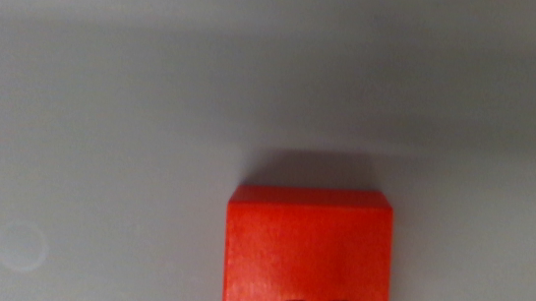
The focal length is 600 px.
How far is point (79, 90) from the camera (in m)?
0.174
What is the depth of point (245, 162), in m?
0.176
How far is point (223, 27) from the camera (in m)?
0.172
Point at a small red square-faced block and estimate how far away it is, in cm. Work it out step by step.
Location: (313, 246)
Edge pixels: (224, 265), (388, 272)
Apparent size = sqrt((388 - 224)^2 + (272 - 265)^2) = 164 px
Actual size ≈ 4.3 cm
Distance from the camera = focal length * actual size / apparent size = 600 * 4.3 / 164 = 15.7 cm
